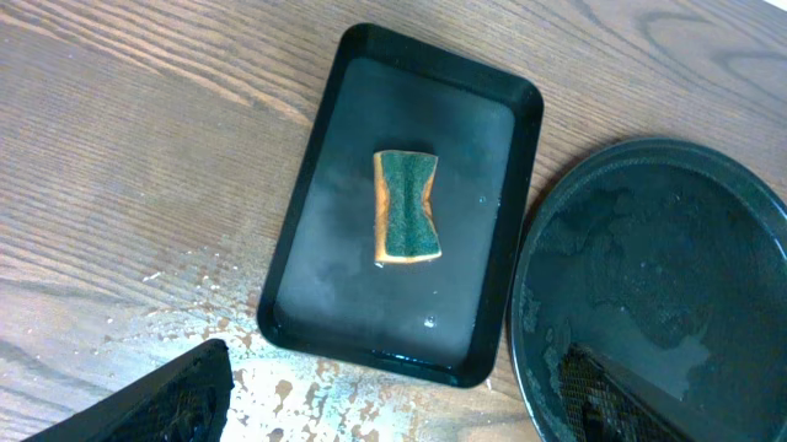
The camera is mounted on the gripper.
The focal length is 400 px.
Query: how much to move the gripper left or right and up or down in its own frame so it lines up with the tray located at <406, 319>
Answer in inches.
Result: Move the gripper 0.3in to the right and 6.1in down.
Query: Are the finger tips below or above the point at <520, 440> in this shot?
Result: The finger tips appear above the point at <520, 440> in the shot.
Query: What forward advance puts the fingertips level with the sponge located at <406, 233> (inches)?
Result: That'd be 8.5in.
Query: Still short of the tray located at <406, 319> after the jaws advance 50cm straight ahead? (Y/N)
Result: N
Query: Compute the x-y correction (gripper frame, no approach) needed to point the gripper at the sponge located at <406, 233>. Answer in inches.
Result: Go 0.3in to the right and 3.1in down.
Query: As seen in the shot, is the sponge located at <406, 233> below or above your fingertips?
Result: In the shot, the sponge located at <406, 233> is above the fingertips.
